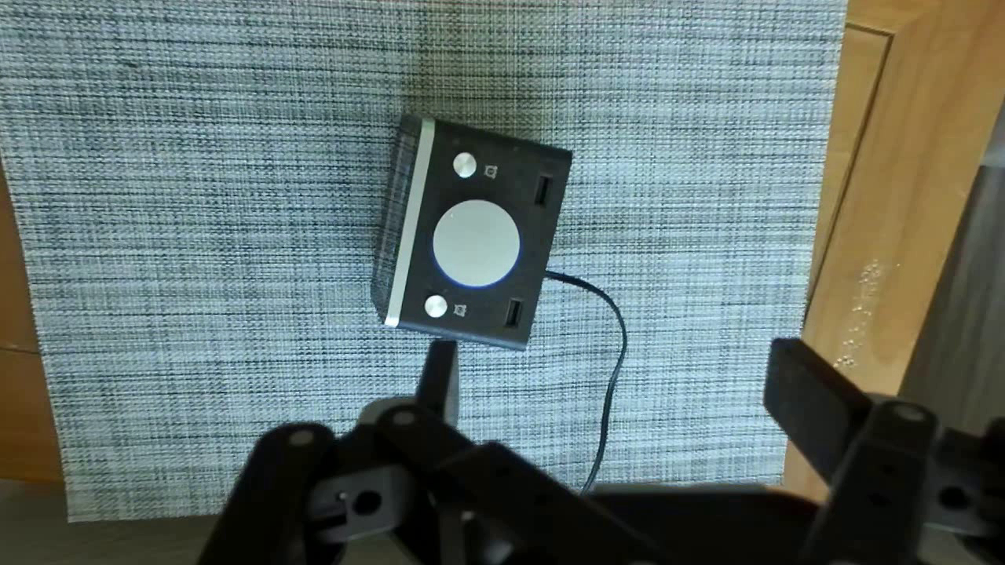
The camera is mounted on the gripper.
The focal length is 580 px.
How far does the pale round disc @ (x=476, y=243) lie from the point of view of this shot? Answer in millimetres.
262 mm
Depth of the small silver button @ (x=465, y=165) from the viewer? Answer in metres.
0.256 m
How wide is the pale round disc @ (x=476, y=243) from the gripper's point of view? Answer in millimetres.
40 mm
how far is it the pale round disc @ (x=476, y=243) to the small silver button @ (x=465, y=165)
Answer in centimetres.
3.5 cm
